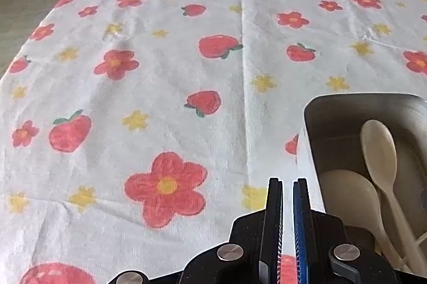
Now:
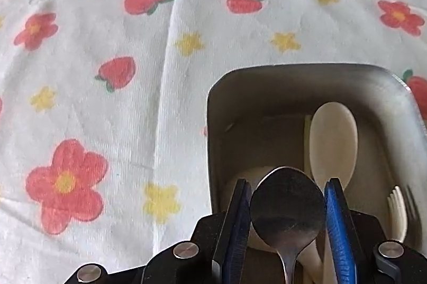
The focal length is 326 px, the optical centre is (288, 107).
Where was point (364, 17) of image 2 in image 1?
[394, 65]
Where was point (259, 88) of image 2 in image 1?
[332, 112]
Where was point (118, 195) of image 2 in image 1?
[219, 195]
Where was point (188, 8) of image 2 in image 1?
[256, 55]
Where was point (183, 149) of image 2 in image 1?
[271, 160]
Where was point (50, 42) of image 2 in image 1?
[133, 75]
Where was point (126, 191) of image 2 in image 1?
[225, 191]
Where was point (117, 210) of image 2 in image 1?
[219, 206]
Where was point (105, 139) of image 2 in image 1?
[202, 152]
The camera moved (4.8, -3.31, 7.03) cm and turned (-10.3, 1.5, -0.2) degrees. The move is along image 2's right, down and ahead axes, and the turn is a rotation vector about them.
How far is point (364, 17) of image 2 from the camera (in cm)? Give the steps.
Same point in image 1: (394, 65)
Lens distortion: too large to triangulate
Depth: about 31.3 cm
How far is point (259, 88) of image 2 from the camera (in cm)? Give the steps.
Same point in image 1: (332, 112)
Lens distortion: small
With the camera's turn undone = (332, 112) rotated by (10.3, -1.5, 0.2) degrees = (324, 53)
Disparity in x = 324 - 259 = 65 px
Pixels from centre = 324 - 288 = 36 px
Depth = (focal length * move right - pixels from centre * move ahead) / disparity = (326 * 4.8 - 36 * 7.03) / 65 = (1564.8 - 253.08) / 65 = 1311.72 / 65 = 20.2 cm
